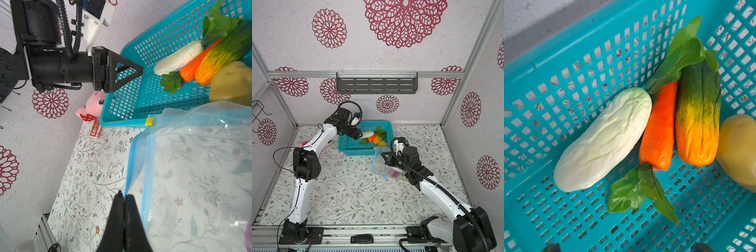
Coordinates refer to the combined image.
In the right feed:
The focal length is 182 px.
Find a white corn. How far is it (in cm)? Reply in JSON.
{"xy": [604, 140], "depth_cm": 18.4}
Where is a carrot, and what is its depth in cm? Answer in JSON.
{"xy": [657, 126], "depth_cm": 20.4}
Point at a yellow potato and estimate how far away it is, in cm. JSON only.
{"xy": [751, 151], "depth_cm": 18.8}
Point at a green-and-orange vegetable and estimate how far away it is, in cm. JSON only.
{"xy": [698, 114], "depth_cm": 19.6}
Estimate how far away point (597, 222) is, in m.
0.21
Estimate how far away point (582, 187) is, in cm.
18.2
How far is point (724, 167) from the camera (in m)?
0.21
